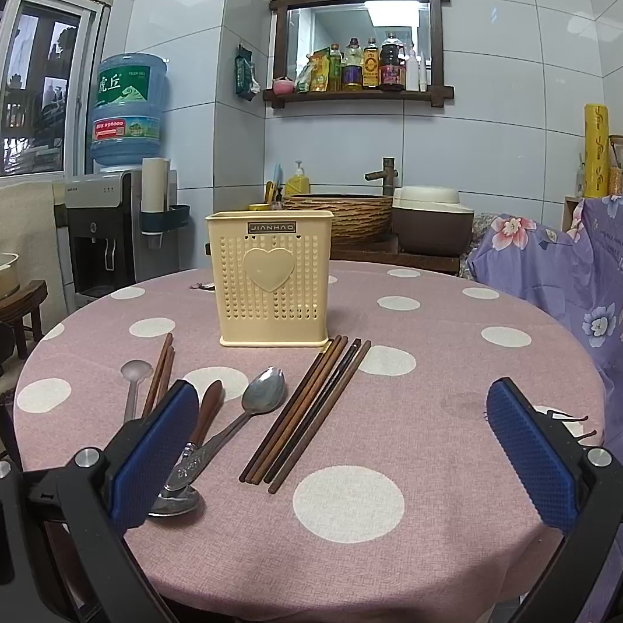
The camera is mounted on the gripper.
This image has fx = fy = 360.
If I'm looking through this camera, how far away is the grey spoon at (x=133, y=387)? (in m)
Depth: 0.309 metres.

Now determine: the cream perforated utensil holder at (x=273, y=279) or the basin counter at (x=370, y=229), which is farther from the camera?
The more distant is the basin counter.

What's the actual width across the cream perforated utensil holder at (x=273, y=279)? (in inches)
Around 5.1 inches, I'd say.

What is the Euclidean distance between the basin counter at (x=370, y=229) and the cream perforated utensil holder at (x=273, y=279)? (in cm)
They're about 74.0 centimetres apart.

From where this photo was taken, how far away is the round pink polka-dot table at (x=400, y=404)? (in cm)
Looks like 31.2 centimetres.

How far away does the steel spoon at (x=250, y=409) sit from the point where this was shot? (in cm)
29.3 centimetres from the camera.

